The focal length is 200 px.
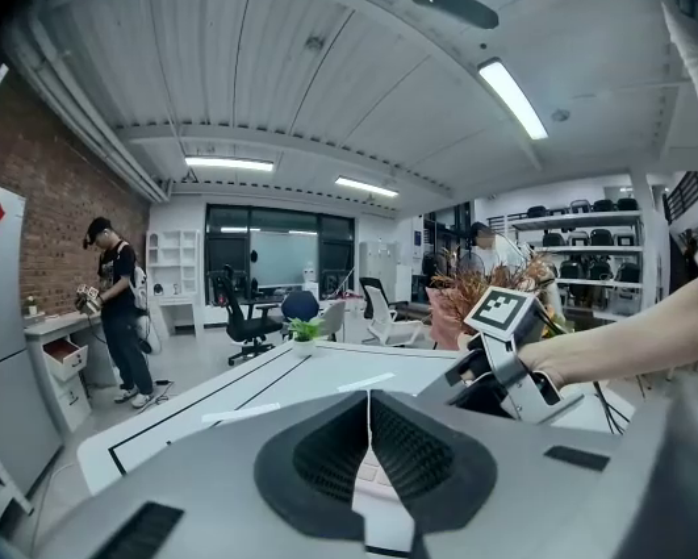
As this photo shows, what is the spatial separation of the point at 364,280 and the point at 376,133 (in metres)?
1.950

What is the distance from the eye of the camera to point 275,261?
4.274 m

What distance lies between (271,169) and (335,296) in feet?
10.270

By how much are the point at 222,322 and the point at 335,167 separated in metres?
3.679

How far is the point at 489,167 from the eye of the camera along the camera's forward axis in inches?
102.10

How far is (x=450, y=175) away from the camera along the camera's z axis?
3129mm

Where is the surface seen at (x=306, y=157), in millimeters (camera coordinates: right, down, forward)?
(-676, -1922, 2867)

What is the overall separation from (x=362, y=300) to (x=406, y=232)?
2.277 m

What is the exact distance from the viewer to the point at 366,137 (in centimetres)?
237.8

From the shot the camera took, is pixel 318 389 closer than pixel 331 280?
Yes

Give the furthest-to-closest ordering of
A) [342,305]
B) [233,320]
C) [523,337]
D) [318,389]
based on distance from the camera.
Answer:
1. [233,320]
2. [342,305]
3. [318,389]
4. [523,337]

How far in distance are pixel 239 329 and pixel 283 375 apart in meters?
1.847

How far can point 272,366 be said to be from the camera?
1.397 ft

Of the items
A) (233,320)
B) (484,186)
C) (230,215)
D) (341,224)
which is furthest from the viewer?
(341,224)

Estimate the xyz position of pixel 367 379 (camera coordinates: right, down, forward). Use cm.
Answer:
(3.5, 20.1, 36.9)

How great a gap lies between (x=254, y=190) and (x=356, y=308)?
10.883 feet

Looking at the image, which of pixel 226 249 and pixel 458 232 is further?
pixel 458 232

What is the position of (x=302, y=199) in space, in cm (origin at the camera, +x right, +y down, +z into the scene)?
(-101.4, -176.0, 419.7)

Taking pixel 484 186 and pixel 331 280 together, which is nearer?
pixel 484 186

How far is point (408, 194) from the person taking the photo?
4.106 meters

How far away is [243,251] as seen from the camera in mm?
3978

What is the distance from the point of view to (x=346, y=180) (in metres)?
2.974

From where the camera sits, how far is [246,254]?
13.122 ft
